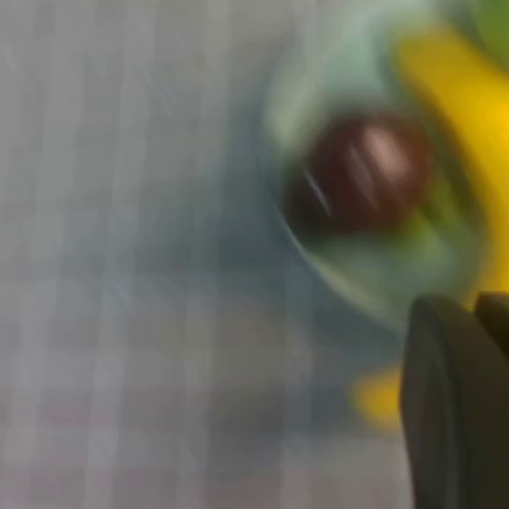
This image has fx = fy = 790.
**Planning a pinch grasp on the dark red fruit near (x=362, y=177): how wide is it?
A: 1.9 centimetres B: 3.3 centimetres C: 5.7 centimetres**
C

**At what distance from the camera does the dark red fruit near (x=362, y=177) appear?
A: 32.2 centimetres B: 53.6 centimetres**
A

